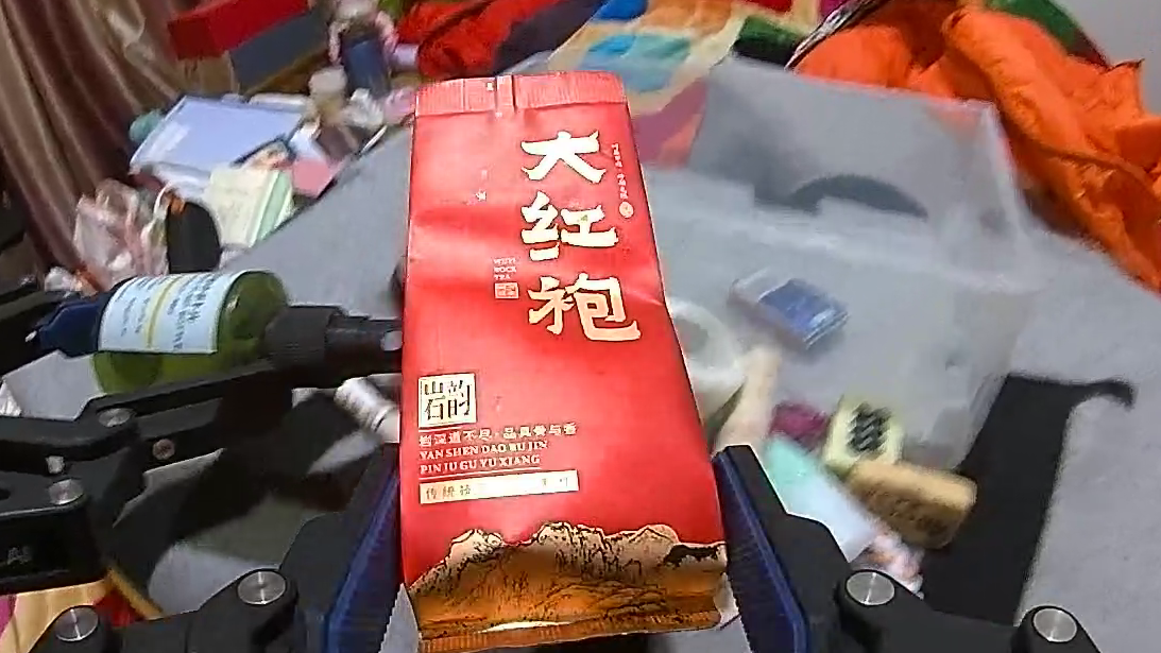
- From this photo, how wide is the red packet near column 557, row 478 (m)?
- Approx. 0.052 m
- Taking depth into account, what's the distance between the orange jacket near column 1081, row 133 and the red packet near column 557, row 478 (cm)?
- Approx. 52.9 cm
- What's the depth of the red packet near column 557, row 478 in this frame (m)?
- Approx. 0.107 m
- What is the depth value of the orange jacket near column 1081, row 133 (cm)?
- Approx. 38.7 cm
